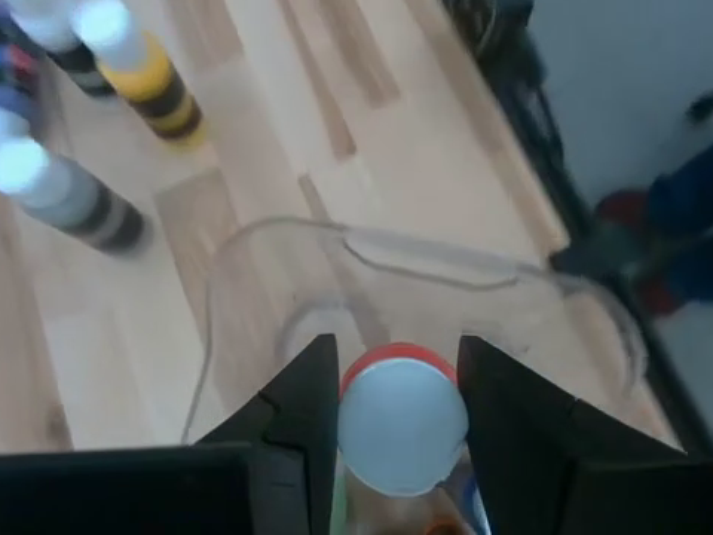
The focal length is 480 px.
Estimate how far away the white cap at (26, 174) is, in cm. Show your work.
True size: about 2.5 cm
Edges: (12, 196), (44, 148)
Size in pixels = sqrt((44 - 12)^2 + (196 - 148)^2) = 58 px
Depth = focal length * true size / size in pixels = 480 * 2.5 / 58 = 20.7 cm
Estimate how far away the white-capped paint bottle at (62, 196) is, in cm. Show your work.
True size: about 3.1 cm
Edges: (48, 223), (79, 166)
Size in pixels = sqrt((79 - 48)^2 + (223 - 166)^2) = 65 px
Depth = focal length * true size / size in pixels = 480 * 3.1 / 65 = 22.9 cm
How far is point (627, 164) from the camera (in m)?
1.104
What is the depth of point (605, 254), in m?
0.288
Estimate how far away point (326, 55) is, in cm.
32.9
